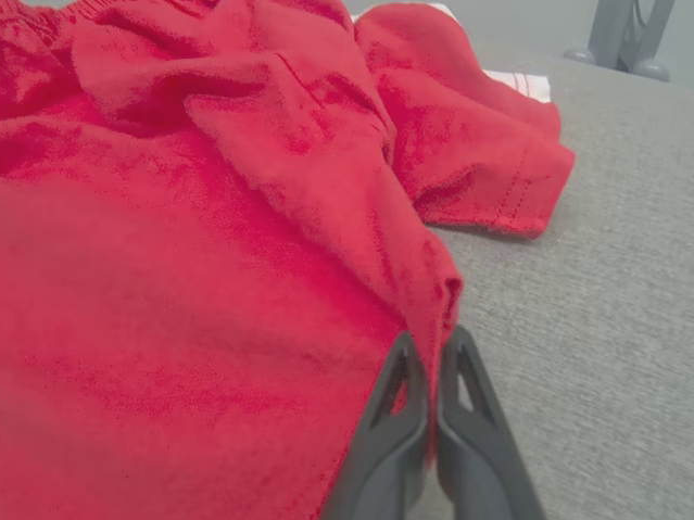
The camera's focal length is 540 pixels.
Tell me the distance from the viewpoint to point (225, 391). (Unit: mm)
About 150 millimeters
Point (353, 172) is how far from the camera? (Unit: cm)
About 16.2 centimeters
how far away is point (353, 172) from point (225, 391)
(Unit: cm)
About 7.2 centimeters
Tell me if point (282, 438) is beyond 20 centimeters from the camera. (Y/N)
N
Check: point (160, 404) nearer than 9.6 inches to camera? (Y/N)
Y
